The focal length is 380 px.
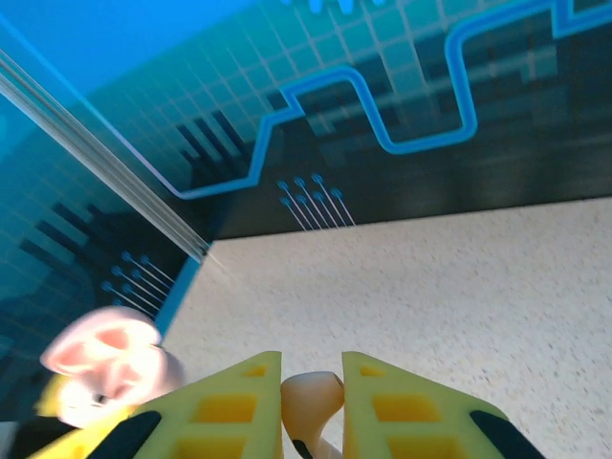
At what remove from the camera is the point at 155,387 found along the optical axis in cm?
14.8

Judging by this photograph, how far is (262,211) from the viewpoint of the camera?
762 mm

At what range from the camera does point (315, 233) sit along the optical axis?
748 millimetres

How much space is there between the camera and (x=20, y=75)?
635mm

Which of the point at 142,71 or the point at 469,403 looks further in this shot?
the point at 142,71

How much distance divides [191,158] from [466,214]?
49.4 cm

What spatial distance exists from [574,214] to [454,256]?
0.547ft

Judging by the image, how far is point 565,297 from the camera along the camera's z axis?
1.478 ft

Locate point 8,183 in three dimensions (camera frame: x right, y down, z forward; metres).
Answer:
(-0.510, -0.086, 0.631)

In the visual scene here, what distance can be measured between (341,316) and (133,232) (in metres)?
0.507

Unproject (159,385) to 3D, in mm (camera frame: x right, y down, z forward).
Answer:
(-59, 61, 149)

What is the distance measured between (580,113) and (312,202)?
415 millimetres

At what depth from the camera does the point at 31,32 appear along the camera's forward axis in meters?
0.576

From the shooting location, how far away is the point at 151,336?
6.11 inches

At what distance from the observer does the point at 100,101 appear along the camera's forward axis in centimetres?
65.0

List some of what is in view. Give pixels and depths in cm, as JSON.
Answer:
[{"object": "small earbud", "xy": [312, 394], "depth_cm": 9.1}]

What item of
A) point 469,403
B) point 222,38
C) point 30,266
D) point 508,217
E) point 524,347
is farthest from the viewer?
point 30,266

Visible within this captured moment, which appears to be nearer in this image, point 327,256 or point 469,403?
point 469,403
